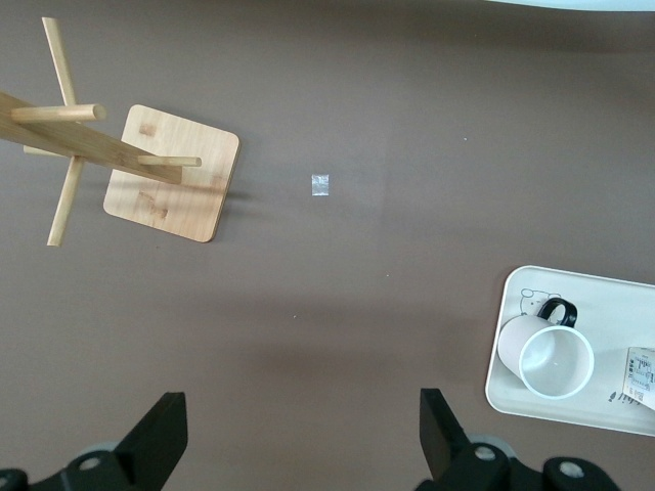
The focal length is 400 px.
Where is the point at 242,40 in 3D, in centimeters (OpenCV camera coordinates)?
(-12.5, -29.6, 55.6)

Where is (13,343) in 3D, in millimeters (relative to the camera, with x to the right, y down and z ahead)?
(-469, 138, 581)

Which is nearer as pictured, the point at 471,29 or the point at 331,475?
the point at 471,29

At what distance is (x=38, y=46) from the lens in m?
0.556

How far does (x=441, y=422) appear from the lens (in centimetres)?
12.2

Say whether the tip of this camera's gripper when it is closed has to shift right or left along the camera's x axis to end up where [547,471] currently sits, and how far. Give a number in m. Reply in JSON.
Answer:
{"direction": "right", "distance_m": 0.064}

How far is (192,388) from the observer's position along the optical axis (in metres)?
0.584

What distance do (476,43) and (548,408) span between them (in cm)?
54.0

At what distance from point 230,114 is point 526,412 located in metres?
0.613

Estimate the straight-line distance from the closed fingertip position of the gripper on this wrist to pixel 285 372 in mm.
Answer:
438

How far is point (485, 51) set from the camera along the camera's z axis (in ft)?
1.820

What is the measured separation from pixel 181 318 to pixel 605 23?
733 mm

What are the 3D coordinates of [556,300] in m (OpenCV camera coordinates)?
(0.319, 0.071, 0.557)

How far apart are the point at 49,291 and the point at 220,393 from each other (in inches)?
11.50

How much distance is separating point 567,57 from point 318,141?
0.370 meters

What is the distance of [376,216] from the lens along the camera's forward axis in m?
0.569

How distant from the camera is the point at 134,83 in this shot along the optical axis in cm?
55.9

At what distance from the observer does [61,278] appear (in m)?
0.575

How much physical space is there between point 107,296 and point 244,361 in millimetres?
221

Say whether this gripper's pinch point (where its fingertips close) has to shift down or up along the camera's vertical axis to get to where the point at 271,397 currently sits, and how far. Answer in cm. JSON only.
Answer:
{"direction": "down", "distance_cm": 15.6}

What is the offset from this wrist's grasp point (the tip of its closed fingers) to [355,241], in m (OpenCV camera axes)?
(0.046, -0.074, 0.407)

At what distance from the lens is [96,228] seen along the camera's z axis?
57.1 cm

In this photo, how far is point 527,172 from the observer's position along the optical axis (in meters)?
0.565
